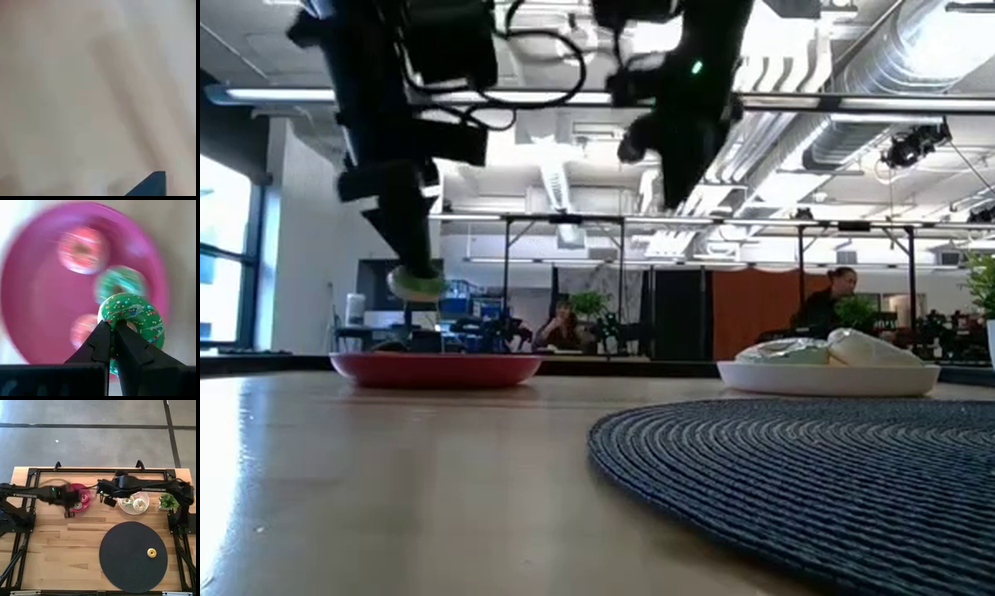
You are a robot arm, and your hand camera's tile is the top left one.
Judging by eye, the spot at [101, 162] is 0.268m from the camera.
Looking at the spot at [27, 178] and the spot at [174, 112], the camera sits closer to the spot at [27, 178].
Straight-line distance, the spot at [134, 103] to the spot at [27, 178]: 0.102m.
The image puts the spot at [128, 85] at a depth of 0.282m.
